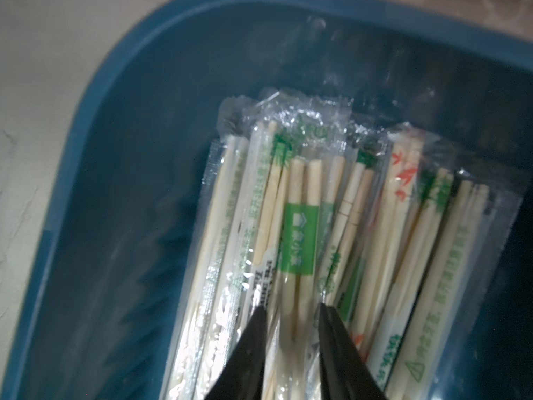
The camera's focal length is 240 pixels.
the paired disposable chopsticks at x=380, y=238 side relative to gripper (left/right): right
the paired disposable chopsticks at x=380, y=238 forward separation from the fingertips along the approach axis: 0.7 inches
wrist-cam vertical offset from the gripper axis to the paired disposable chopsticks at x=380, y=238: up: 1.0 inches
